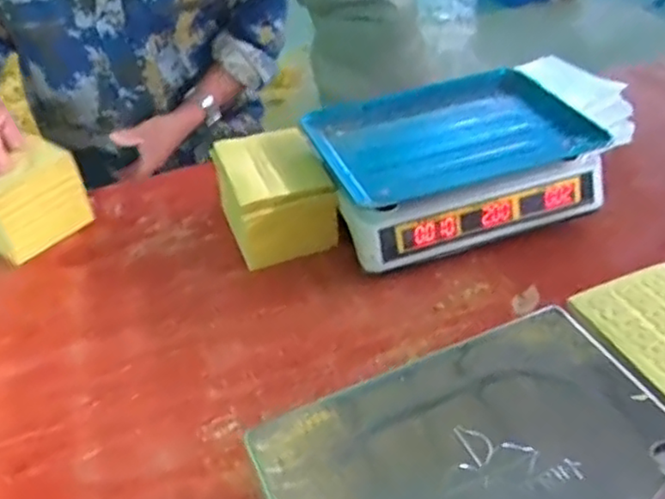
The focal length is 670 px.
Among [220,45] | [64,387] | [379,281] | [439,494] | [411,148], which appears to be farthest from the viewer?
[220,45]

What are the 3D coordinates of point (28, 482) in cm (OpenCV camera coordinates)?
(-27.8, 21.3, 61.5)

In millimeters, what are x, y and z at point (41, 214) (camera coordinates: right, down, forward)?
(-365, -44, 844)

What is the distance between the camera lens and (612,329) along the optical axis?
2.041ft

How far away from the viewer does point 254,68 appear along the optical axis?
3.549 feet

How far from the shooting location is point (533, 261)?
32.58 inches

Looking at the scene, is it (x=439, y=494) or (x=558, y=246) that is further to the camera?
(x=558, y=246)

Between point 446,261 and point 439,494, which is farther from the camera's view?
point 446,261

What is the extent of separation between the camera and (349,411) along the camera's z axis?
52.8cm

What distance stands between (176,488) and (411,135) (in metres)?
0.507

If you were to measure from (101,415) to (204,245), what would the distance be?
0.265 metres

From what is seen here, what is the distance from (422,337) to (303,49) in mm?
2187

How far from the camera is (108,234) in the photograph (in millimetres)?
907

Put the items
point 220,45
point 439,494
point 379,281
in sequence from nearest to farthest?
1. point 439,494
2. point 379,281
3. point 220,45

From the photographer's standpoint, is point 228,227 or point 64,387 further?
point 228,227

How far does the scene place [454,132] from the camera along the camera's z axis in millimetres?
890

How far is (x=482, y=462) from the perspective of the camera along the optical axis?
1.593 feet

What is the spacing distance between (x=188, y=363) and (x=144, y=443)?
97 millimetres

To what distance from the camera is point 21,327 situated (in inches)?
30.49

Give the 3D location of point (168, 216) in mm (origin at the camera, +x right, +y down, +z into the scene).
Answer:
(-224, -45, 922)

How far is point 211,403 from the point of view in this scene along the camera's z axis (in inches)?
26.40

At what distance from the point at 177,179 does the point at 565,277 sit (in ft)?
1.880

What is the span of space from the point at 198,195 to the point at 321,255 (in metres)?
0.229
